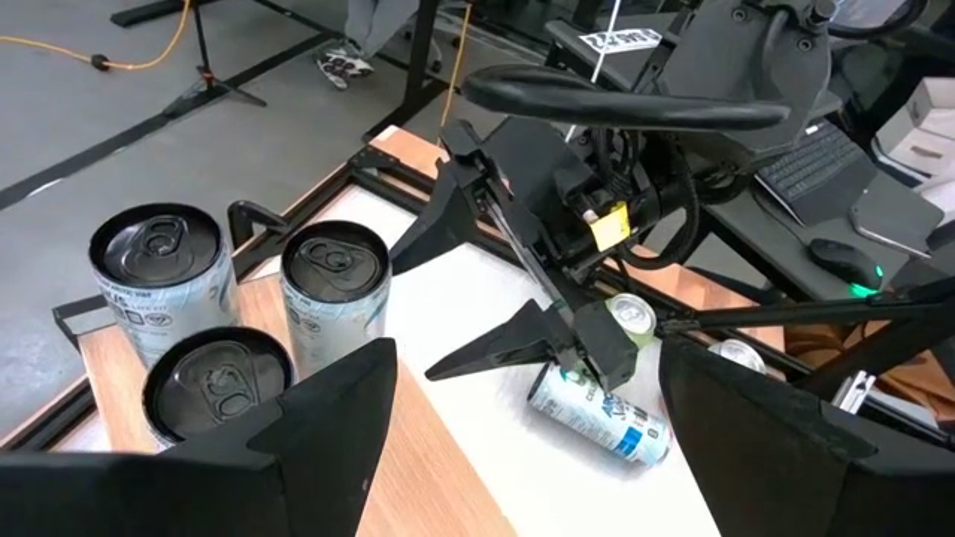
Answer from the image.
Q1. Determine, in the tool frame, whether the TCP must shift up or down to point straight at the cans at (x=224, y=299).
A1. down

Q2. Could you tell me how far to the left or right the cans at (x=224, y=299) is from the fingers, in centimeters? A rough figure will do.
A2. 14 centimeters left

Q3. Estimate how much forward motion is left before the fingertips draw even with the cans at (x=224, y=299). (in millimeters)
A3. 125 millimeters

